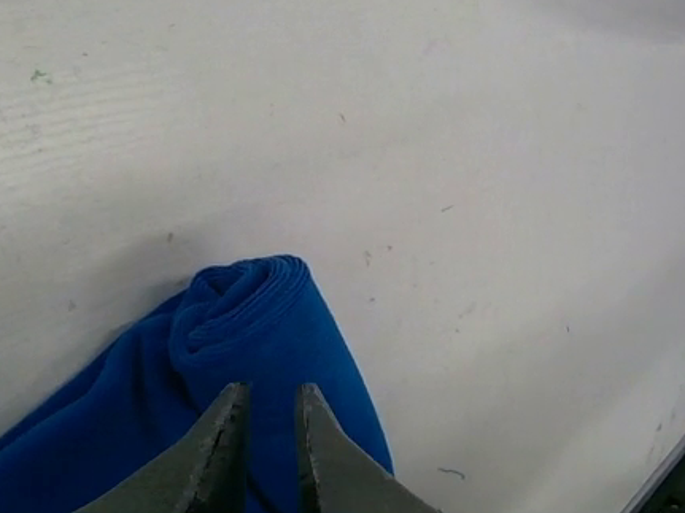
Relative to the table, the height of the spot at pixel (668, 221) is 0mm.
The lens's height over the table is 218mm.
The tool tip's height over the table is 96mm.
